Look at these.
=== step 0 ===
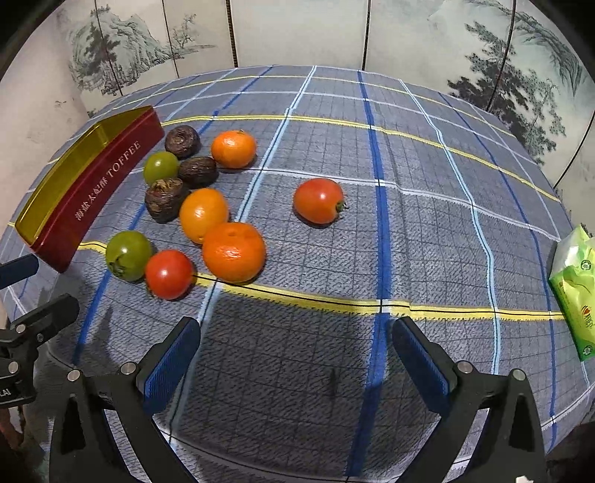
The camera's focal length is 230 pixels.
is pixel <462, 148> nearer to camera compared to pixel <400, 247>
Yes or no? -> no
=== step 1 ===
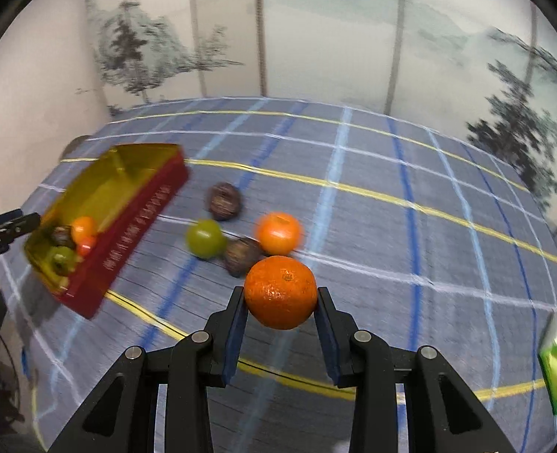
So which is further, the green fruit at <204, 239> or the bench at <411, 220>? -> the bench
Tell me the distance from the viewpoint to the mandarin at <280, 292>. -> 10.0 cm
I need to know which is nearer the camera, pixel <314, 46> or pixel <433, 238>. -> pixel <433, 238>
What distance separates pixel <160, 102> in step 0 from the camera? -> 39.9 cm
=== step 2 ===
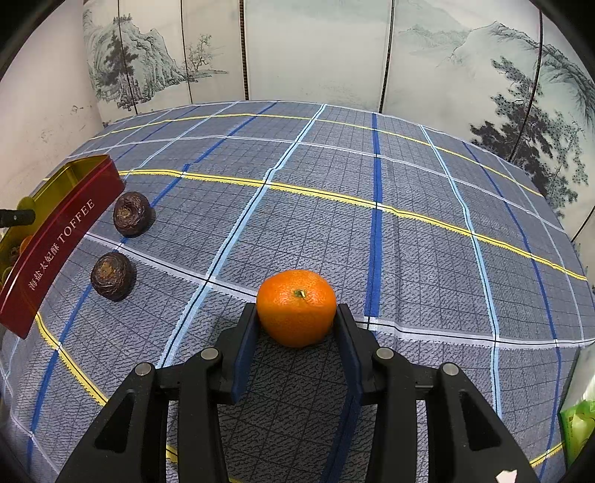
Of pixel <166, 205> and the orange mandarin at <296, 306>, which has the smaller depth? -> the orange mandarin at <296, 306>
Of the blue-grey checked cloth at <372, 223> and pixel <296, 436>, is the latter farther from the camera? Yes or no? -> no
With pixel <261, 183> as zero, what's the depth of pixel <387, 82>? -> 34.0 cm
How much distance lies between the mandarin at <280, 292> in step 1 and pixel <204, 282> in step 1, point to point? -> 11.5 cm
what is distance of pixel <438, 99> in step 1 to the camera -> 56.4 cm
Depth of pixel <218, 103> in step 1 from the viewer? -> 52.7 cm
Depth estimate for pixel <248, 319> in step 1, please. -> 16.8 cm
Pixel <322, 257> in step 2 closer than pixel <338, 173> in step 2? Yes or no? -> yes
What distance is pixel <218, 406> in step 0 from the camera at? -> 10.2 cm
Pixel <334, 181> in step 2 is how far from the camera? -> 21.3 cm
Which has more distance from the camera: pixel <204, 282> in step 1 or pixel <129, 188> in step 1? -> pixel <129, 188> in step 1
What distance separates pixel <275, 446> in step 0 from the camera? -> 8.9 cm
